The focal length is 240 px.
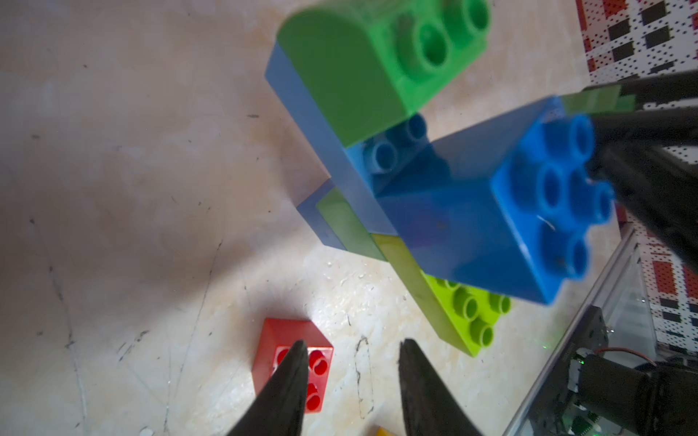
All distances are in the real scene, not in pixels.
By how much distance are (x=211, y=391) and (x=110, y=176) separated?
0.387 ft

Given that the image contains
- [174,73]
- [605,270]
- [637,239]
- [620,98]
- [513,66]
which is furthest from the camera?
[637,239]

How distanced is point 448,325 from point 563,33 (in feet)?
1.45

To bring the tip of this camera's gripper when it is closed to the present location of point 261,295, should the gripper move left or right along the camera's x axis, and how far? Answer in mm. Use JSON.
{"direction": "left", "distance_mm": 56}

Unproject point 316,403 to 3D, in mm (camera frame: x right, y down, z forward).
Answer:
(-19, 90, 125)

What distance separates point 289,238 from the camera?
0.521 ft

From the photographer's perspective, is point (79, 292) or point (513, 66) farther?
point (513, 66)

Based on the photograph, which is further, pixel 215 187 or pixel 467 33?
pixel 215 187

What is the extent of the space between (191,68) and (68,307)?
12.4 cm

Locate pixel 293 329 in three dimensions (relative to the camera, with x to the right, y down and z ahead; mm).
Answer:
(-34, 63, 143)

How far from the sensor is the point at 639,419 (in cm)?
23.7

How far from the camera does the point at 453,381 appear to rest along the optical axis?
231 mm

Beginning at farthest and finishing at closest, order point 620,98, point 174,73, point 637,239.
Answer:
point 637,239
point 174,73
point 620,98

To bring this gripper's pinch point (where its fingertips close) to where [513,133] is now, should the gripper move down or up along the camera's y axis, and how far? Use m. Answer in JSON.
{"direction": "up", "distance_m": 0.068}

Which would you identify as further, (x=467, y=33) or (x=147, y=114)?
(x=147, y=114)

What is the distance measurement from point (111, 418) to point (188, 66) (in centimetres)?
17.0

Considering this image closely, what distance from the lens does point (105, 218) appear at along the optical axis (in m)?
0.12

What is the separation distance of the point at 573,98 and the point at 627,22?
43.0 centimetres

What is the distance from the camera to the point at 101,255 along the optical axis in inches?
4.57

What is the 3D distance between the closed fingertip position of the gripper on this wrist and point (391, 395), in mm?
136

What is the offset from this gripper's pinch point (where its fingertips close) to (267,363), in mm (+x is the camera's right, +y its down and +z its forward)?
(-44, 21, 31)

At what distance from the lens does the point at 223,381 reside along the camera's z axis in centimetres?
14.0

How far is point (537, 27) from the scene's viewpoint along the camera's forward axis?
0.30 metres

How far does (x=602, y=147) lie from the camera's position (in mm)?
94

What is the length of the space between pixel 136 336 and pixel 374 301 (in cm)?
14.2

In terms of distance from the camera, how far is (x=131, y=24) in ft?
0.40

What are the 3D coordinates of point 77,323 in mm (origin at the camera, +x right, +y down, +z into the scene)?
(-126, 46, 112)
